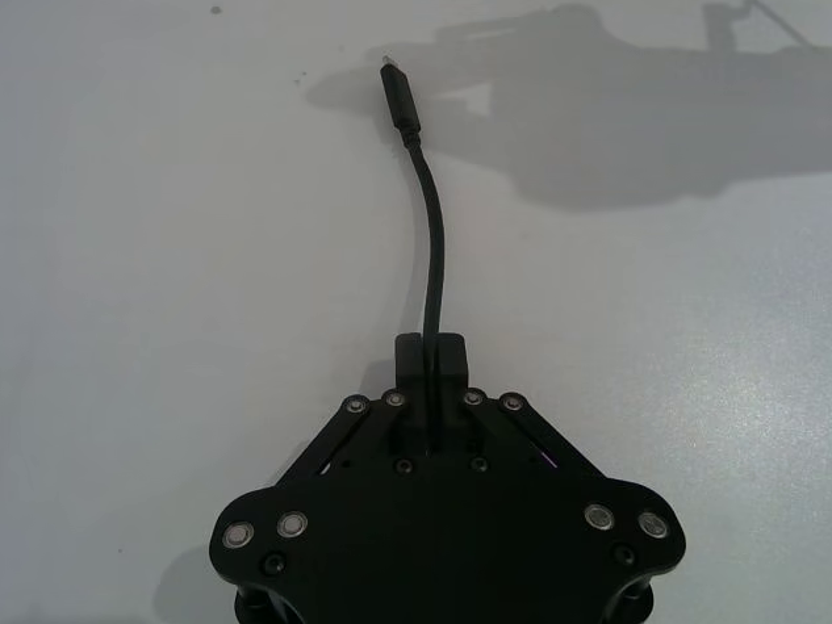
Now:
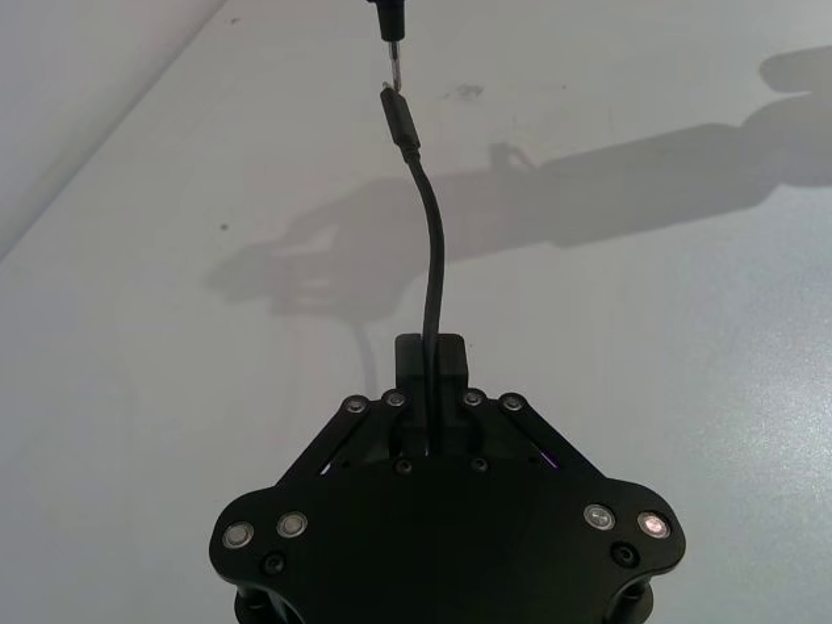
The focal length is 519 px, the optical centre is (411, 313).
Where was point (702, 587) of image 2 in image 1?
[763, 578]
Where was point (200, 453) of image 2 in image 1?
[163, 284]
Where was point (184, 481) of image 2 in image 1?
[137, 313]
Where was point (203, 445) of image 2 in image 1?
[168, 275]
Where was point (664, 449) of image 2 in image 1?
[749, 409]
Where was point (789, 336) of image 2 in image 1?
out of view
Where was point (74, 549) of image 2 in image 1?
out of view
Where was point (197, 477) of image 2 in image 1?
[155, 312]
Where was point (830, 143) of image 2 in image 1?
out of view
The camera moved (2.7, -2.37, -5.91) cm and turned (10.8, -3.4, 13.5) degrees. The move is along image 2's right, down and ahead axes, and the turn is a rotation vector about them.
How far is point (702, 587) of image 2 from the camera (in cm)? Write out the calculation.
Same point in image 1: (763, 578)
Lens distortion: small
Without the rotation = (763, 578) rotated by (-10.8, 3.4, -13.5) degrees = (928, 619)
Shift in x = 928 - 702 = 226 px
Pixels from centre = 928 - 411 = 517 px
Depth = (focal length · move right - pixels from centre · move ahead) / shift = (519 · 2.7 - 517 · (-5.91)) / 226 = (1401.3 - (-3055.47)) / 226 = 4456.77 / 226 = 19.7 cm
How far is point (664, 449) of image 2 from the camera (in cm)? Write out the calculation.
Same point in image 1: (749, 409)
Lens distortion: small
Without the rotation = (749, 409) rotated by (-10.8, 3.4, -13.5) degrees = (836, 426)
Shift in x = 836 - 664 = 172 px
Pixels from centre = 836 - 411 = 425 px
Depth = (focal length · move right - pixels from centre · move ahead) / shift = (519 · 2.7 - 425 · (-5.91)) / 172 = (1401.3 - (-2511.75)) / 172 = 3913.05 / 172 = 22.8 cm
